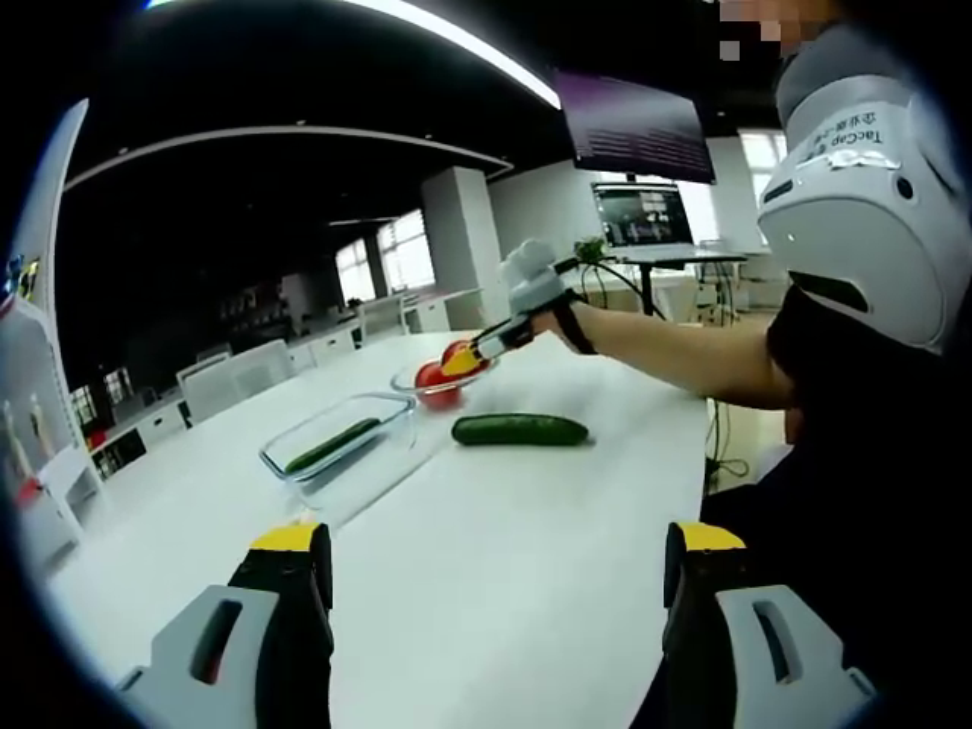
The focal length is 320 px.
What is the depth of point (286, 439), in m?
0.35
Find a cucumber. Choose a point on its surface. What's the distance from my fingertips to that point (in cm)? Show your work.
Where the fingertips would meet: pixel (489, 490), depth: about 12.4 cm
Cucumber: pixel (514, 429), depth: about 34.6 cm
Forward = object depth - fingertip depth = 34.6 - 12.4 = 22.2 cm
Right of the fingertips: about 2.3 cm
Down from the fingertips: about 1.7 cm
Straight-line distance = sqrt(forward^2 + right^2 + down^2) = sqrt(22.2^2 + 2.3^2 + 1.7^2) = 22.4 cm
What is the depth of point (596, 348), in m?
0.38
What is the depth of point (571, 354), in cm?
62.3
